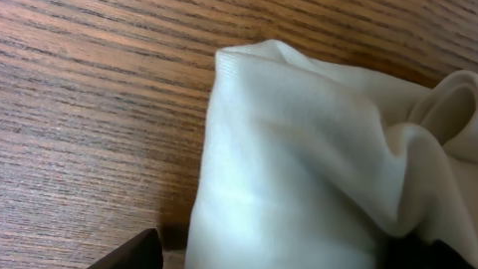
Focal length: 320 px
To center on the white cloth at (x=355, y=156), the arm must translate right.
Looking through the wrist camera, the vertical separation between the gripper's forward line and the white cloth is 34 millimetres up.
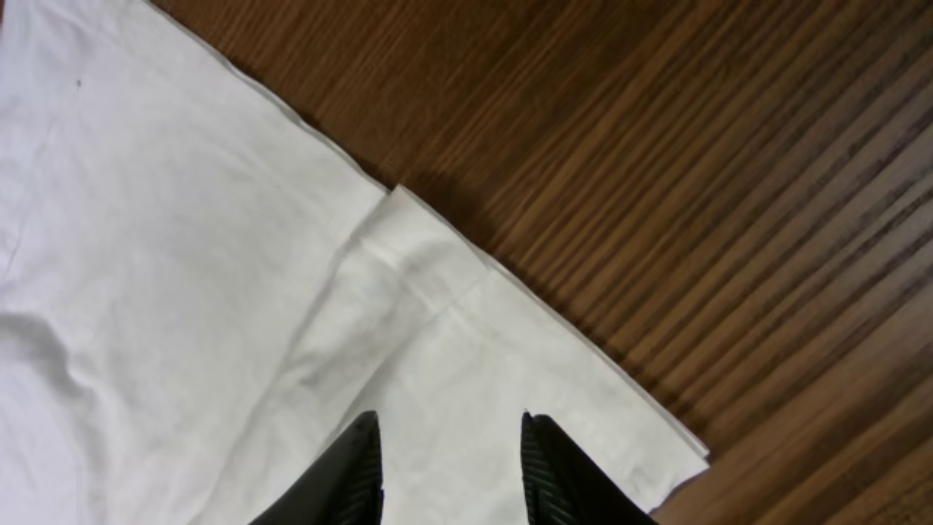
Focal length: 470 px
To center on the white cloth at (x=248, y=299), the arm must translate left.
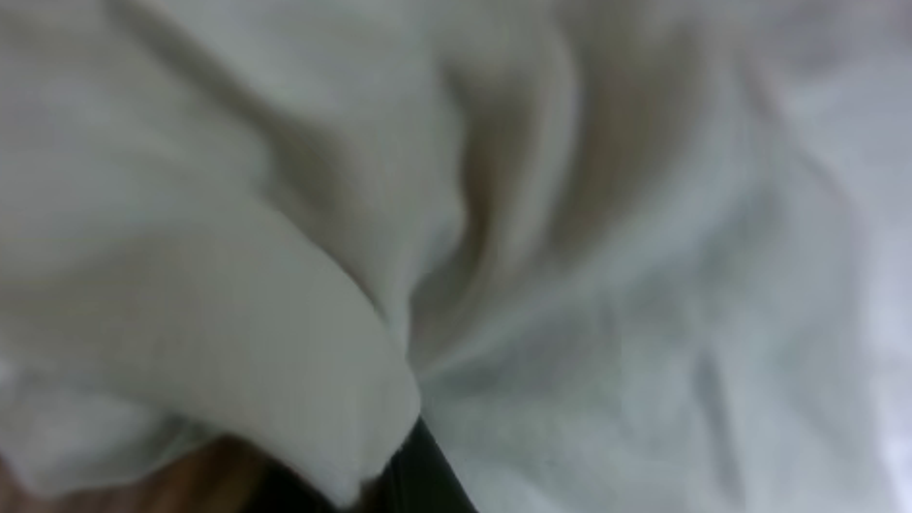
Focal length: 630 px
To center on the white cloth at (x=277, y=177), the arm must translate left.
